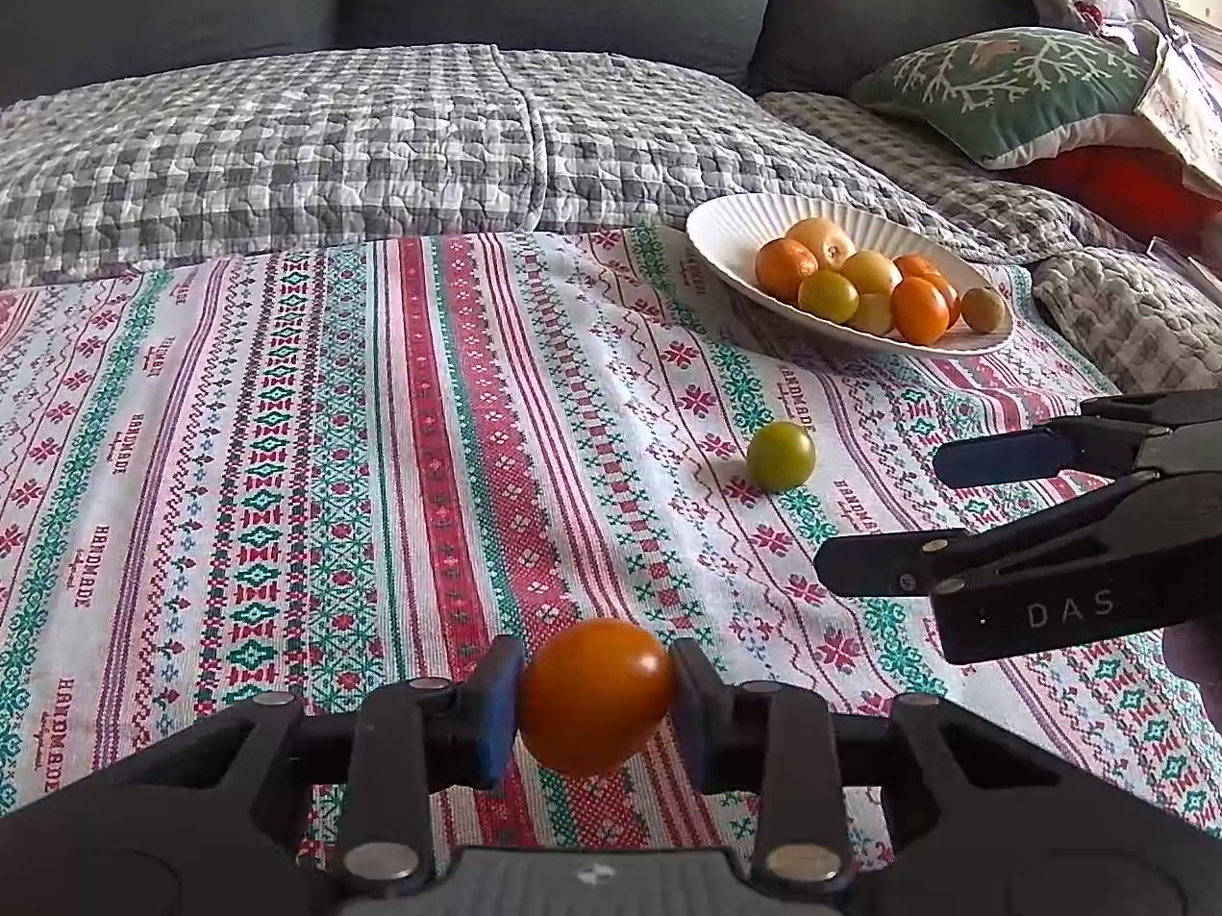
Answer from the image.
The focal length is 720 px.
If you measured from the camera, would the orange tomato at x=596, y=691 or the green cushion be closer?
Answer: orange tomato
What's the distance from my viewpoint to the orange fruit at x=784, y=265? (in inches)
Answer: 15.0
Looking at the orange tomato at x=596, y=691, how wide is it? (in inches)
Answer: 1.1
